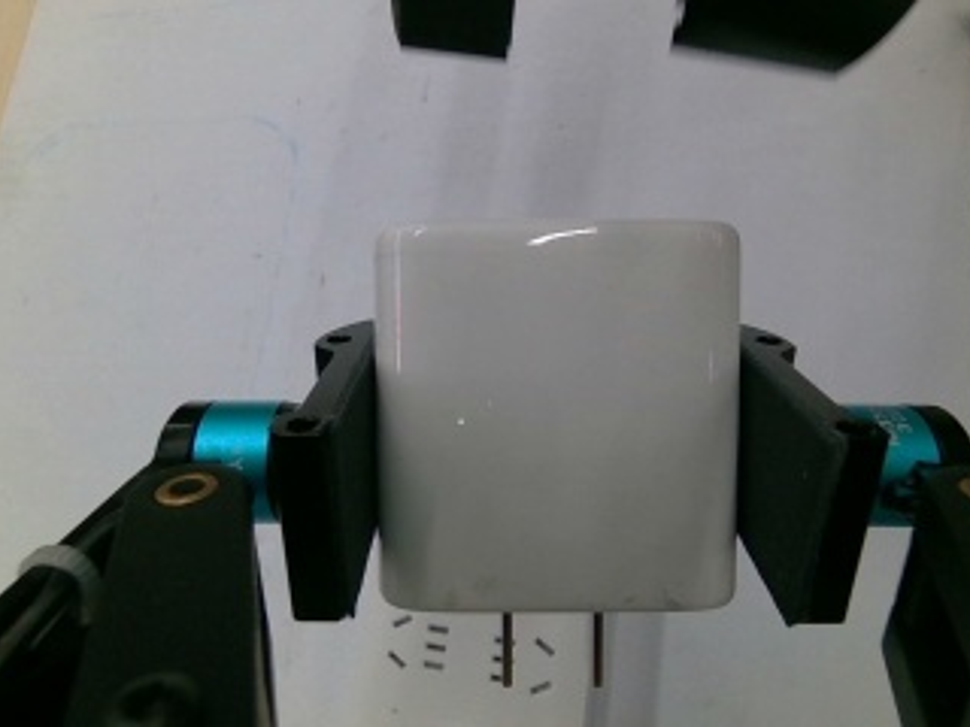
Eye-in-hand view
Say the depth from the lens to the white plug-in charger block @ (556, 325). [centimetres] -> Around 7.3 centimetres.
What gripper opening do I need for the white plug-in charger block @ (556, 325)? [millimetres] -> Somewhere near 40 millimetres.
